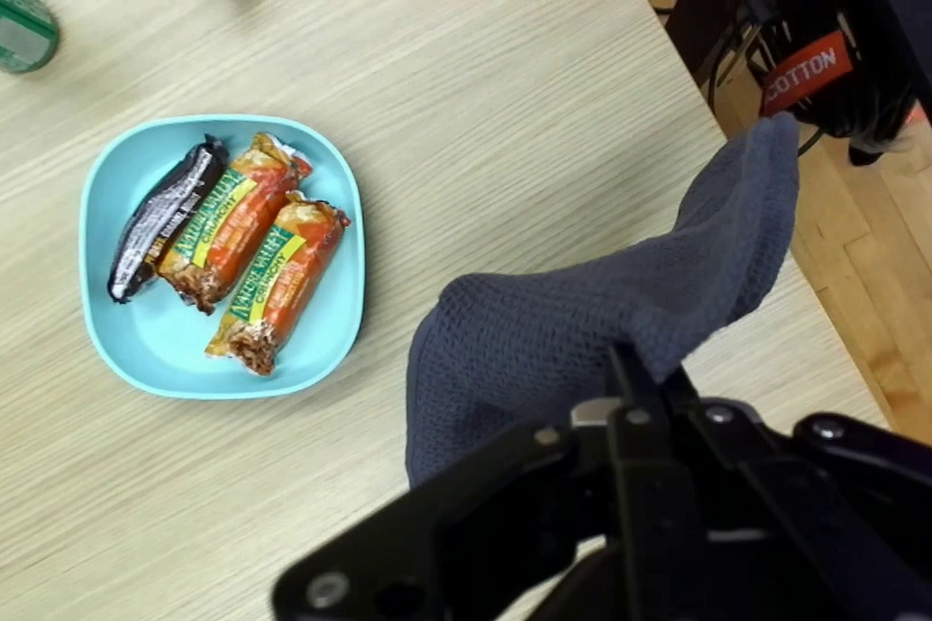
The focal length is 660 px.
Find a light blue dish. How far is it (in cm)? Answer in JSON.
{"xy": [152, 339], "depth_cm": 45.9}
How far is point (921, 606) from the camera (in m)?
0.07
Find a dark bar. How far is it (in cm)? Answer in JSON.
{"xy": [170, 221], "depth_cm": 43.7}
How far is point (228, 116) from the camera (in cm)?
43.1
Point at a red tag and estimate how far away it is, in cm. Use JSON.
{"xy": [808, 71], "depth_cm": 48.0}
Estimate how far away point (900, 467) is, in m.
0.11
